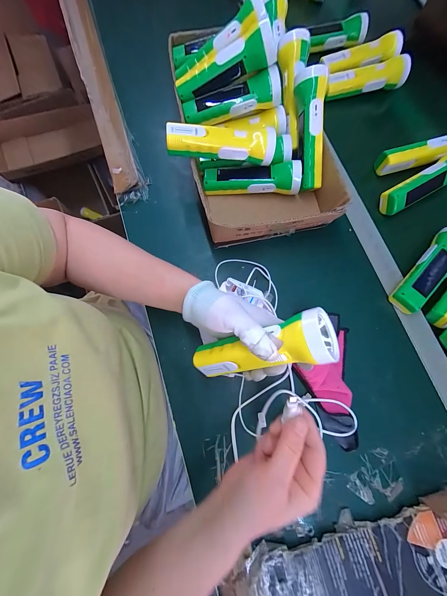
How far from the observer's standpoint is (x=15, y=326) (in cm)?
17.5

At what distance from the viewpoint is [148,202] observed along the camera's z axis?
0.436 metres

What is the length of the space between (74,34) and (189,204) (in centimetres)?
44.2

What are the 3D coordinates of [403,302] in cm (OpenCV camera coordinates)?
(28.6, 0.8, 36.6)

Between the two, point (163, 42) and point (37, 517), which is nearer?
point (37, 517)

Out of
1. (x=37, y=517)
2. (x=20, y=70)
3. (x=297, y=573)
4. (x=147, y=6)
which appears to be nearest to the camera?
(x=37, y=517)

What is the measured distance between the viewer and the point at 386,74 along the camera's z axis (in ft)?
1.605

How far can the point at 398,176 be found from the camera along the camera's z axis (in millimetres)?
467

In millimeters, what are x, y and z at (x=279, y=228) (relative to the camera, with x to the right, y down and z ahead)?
(88, -110, 365)

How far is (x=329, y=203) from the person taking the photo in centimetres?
37.8

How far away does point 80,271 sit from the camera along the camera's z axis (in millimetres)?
303

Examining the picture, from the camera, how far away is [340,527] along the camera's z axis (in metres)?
0.311

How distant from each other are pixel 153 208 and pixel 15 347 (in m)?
0.335

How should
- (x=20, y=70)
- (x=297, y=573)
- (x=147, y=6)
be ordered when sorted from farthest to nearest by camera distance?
(x=20, y=70)
(x=147, y=6)
(x=297, y=573)

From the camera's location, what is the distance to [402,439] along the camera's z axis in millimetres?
339

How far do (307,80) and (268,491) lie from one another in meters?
0.531

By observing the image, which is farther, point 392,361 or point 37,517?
point 392,361

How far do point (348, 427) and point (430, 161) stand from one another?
51.2 cm

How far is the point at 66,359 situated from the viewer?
0.673 ft

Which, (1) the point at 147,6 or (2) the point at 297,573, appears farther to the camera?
(1) the point at 147,6

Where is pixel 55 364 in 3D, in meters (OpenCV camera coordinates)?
(-0.146, 0.057, 0.201)

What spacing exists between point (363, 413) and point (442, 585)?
0.207 m

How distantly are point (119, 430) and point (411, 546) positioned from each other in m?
0.404
